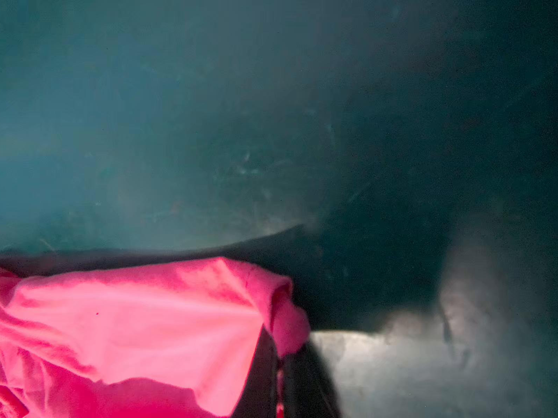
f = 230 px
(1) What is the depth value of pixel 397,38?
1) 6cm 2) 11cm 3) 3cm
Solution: 1
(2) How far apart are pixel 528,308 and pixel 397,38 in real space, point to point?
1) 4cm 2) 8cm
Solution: 2
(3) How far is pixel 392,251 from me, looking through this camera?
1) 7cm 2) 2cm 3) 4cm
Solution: 1
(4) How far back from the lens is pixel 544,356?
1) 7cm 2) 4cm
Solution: 1
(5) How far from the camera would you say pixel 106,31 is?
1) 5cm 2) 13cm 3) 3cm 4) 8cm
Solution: 4
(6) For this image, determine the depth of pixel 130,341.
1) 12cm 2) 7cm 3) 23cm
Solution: 1
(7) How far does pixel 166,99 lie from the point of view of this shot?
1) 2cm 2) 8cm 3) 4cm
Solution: 2
